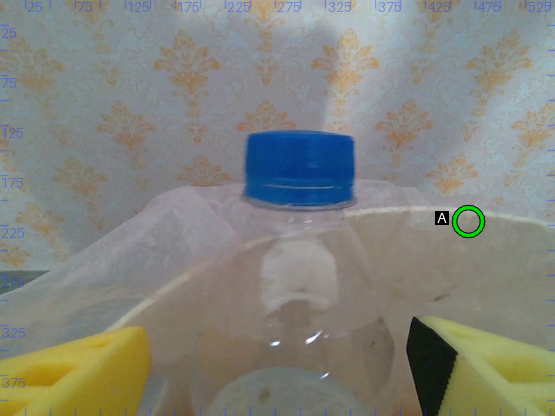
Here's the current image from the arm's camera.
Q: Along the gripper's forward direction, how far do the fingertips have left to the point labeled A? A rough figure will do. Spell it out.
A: forty-nine millimetres
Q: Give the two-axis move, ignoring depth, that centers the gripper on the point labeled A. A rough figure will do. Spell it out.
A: right seventy-five millimetres; up ten millimetres
